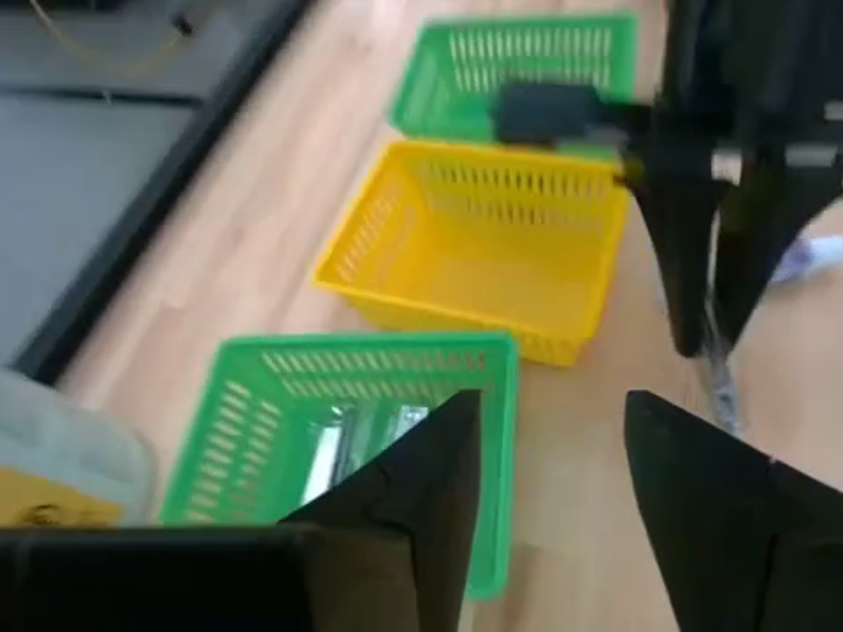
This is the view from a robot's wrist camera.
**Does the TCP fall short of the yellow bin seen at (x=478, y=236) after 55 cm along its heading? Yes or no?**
no

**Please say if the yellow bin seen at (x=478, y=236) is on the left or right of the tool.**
It's left for the yellow bin seen at (x=478, y=236).

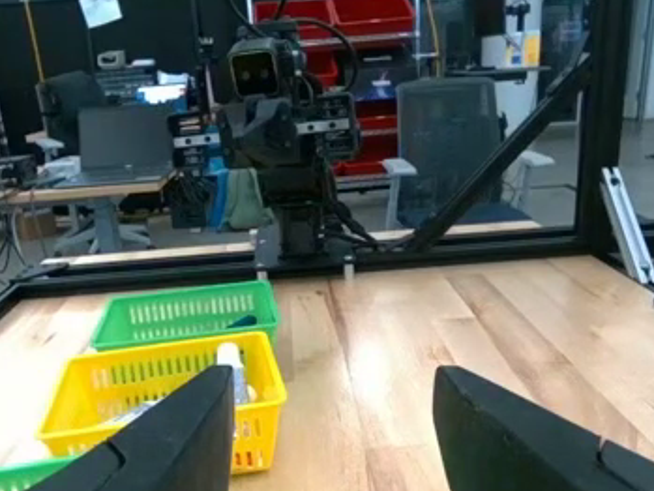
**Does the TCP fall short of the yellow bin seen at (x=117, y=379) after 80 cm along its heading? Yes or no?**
no

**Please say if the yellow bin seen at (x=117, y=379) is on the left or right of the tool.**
It's left for the yellow bin seen at (x=117, y=379).

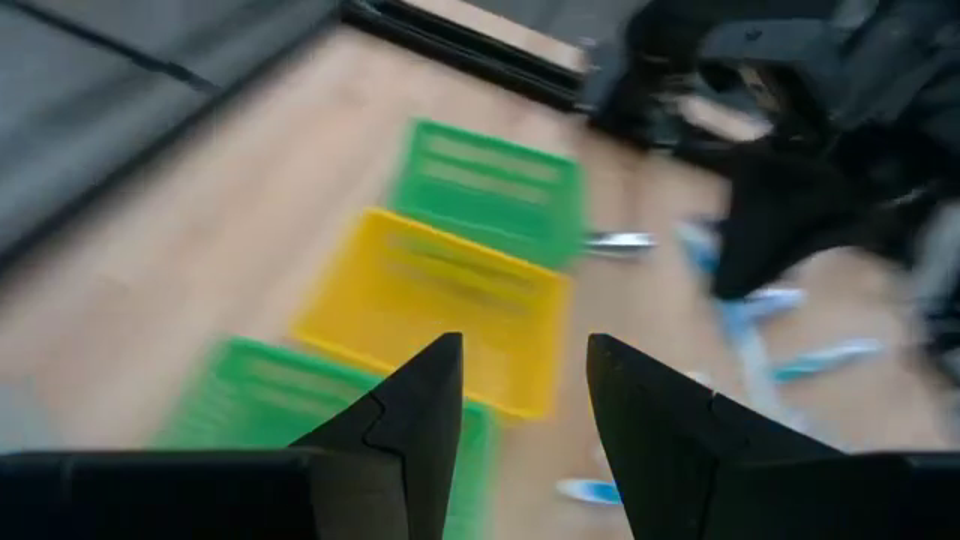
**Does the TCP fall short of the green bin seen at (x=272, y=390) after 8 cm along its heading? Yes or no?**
yes

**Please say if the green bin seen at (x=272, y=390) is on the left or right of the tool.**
It's left for the green bin seen at (x=272, y=390).

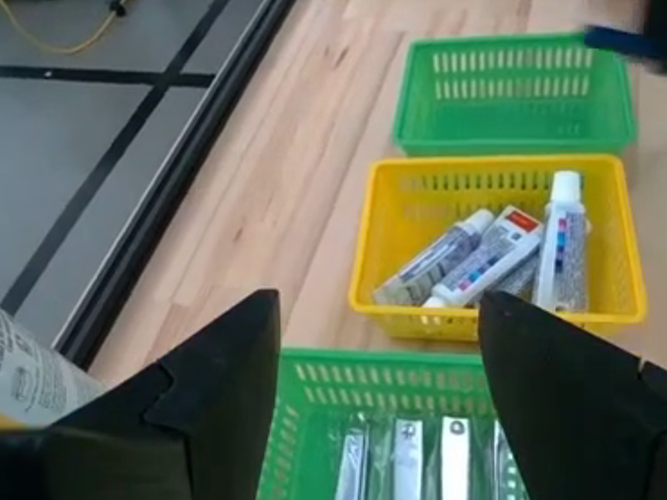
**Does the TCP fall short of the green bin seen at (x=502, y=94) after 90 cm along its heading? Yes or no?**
no

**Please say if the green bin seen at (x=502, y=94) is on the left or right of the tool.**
It's right for the green bin seen at (x=502, y=94).

